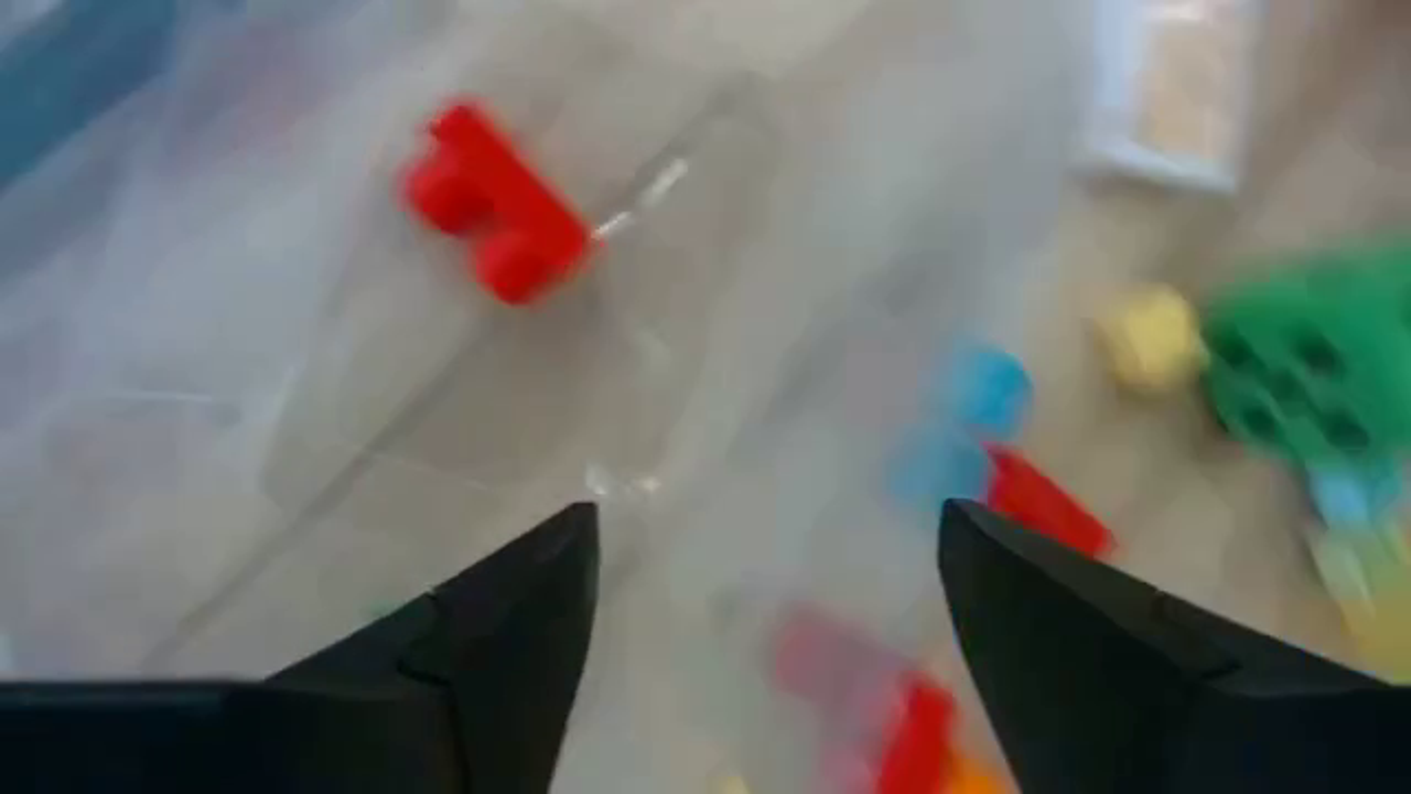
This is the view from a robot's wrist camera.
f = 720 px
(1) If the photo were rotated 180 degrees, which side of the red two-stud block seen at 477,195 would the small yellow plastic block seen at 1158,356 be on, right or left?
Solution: Left
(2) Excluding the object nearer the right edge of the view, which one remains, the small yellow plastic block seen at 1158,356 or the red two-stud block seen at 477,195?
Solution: The red two-stud block
